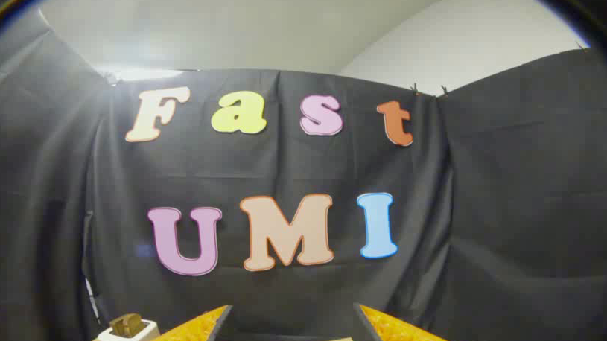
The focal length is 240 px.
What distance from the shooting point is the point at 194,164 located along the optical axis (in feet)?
3.09

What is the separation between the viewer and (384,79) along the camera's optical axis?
1.65m

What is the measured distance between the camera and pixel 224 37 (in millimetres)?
1650

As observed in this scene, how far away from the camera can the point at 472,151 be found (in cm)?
91.5

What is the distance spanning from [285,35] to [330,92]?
1056 mm

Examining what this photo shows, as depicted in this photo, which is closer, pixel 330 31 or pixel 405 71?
pixel 405 71

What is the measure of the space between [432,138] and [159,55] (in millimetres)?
2214

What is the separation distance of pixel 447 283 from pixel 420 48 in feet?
5.22

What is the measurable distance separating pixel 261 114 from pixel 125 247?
35.56 inches

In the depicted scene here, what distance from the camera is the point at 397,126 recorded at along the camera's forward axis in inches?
44.28

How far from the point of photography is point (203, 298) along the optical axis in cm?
76.3

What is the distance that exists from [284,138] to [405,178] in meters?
0.57

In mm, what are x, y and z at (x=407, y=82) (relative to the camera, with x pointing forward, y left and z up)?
(1417, -673, 699)

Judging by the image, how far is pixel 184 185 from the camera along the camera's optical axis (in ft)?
2.98

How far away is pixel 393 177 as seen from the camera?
3.371 feet

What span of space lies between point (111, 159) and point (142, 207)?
0.35m

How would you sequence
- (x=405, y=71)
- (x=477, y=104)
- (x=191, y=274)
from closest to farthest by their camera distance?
(x=191, y=274) → (x=477, y=104) → (x=405, y=71)

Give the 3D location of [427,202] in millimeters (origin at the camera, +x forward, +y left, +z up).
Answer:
(952, -534, -136)

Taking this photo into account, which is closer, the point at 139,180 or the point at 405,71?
the point at 139,180

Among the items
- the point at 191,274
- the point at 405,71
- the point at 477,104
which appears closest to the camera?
the point at 191,274

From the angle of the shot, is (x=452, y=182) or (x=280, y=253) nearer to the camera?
(x=280, y=253)

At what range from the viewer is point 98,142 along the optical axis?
2.938 feet

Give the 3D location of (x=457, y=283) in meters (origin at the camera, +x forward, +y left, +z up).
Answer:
(0.777, -0.666, -0.506)
